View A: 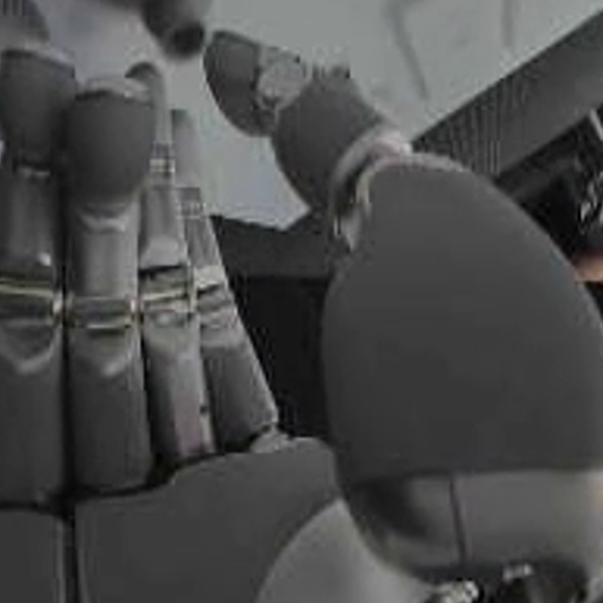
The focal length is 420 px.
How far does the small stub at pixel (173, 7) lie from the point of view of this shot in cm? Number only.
10.6
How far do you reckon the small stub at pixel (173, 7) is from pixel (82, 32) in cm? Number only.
3.4
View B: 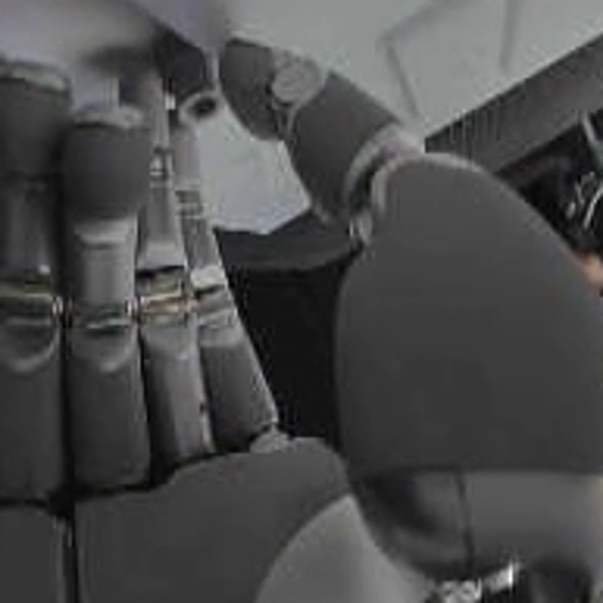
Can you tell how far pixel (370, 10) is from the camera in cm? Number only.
13.9
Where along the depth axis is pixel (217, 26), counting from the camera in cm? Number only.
10.1
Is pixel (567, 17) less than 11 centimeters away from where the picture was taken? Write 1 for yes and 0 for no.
0
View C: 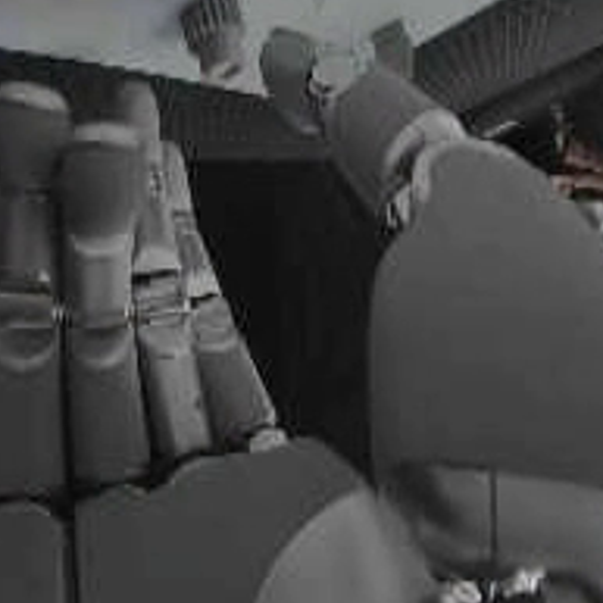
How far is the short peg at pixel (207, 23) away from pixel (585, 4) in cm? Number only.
33.9
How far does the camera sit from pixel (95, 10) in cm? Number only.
10.4
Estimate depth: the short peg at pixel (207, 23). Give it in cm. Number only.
11.9
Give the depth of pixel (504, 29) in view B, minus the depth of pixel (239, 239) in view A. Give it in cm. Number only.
-18.2
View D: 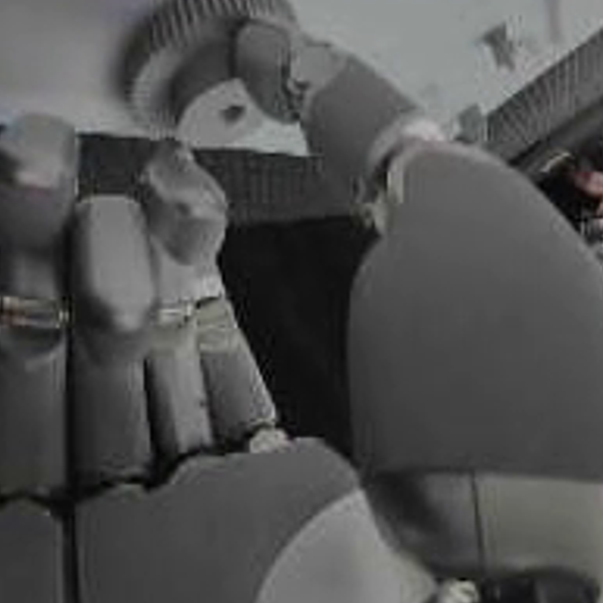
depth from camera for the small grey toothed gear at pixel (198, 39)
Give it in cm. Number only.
10.0
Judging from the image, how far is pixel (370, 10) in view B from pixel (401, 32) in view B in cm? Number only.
2.2
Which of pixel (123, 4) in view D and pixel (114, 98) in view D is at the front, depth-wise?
pixel (123, 4) in view D
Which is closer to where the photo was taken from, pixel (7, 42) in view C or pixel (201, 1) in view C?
pixel (7, 42) in view C
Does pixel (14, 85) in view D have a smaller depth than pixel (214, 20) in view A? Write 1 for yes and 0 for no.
1
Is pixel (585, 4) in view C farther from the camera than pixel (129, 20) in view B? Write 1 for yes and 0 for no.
1
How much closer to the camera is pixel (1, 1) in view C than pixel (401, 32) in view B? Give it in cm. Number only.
7.3
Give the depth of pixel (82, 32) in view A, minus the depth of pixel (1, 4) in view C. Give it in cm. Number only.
3.0
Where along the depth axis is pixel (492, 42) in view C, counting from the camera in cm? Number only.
29.7
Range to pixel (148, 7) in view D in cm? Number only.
9.6
